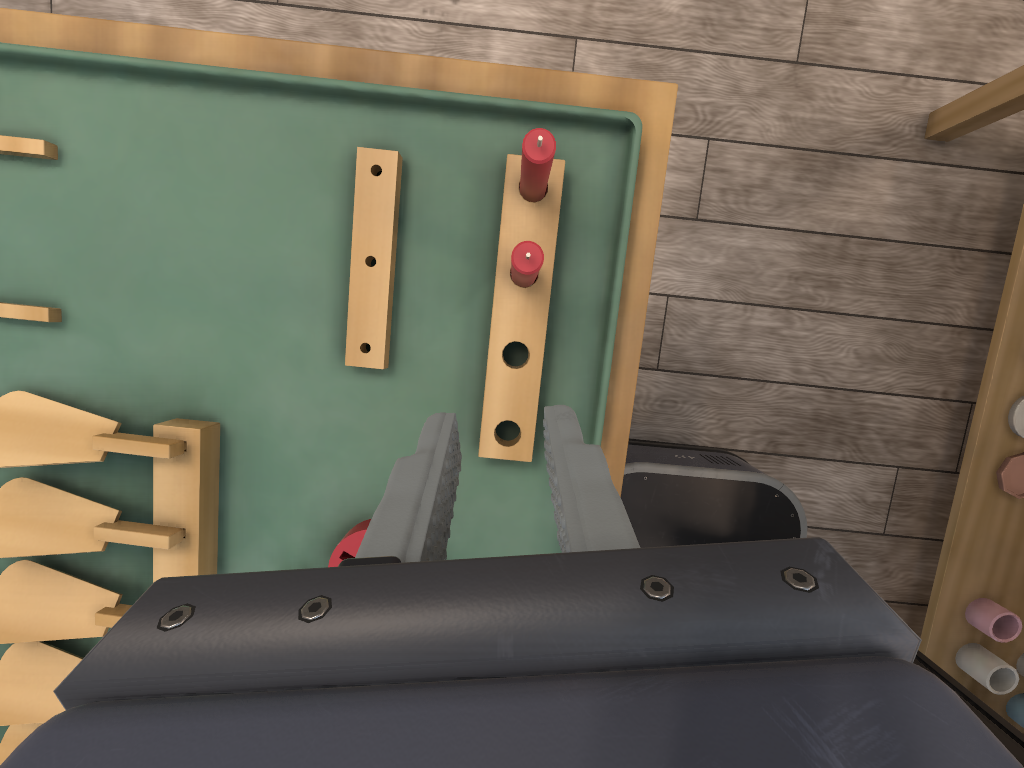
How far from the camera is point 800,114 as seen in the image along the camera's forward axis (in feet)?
3.48

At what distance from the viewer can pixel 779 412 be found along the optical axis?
115.0 cm

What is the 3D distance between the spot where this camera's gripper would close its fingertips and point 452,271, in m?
0.13

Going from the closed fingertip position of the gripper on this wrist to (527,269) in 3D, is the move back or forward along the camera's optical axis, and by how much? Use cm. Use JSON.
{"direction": "forward", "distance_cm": 2.9}

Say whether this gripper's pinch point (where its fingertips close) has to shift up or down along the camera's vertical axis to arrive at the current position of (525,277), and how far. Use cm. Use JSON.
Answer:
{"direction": "up", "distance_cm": 6.6}

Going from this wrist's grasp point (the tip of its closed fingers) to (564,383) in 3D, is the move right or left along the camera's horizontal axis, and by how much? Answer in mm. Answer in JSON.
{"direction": "right", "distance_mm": 35}

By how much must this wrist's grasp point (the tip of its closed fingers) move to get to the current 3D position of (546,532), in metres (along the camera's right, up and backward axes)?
(0.025, -0.074, -0.117)

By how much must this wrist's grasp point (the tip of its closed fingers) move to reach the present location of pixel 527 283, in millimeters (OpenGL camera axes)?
(12, 70, -72)

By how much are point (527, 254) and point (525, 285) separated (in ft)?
0.20

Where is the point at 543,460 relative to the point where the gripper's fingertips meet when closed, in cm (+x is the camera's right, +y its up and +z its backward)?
(2.3, -2.9, -11.2)

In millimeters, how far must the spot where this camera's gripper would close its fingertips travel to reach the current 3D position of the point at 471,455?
116

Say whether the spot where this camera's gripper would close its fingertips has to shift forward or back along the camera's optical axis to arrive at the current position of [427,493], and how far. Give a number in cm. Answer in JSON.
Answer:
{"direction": "back", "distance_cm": 4.8}

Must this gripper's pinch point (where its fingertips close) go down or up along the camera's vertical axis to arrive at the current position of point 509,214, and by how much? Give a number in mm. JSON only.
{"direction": "up", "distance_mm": 109}

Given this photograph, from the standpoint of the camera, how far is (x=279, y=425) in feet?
0.89

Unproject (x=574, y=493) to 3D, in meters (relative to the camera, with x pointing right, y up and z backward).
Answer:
(0.015, -0.027, -0.110)

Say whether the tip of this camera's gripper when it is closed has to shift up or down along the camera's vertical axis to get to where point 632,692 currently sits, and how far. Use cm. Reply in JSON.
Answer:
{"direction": "down", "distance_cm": 1.8}

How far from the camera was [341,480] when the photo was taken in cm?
27.6

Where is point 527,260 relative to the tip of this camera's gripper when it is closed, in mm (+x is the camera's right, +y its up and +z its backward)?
(10, 70, -28)
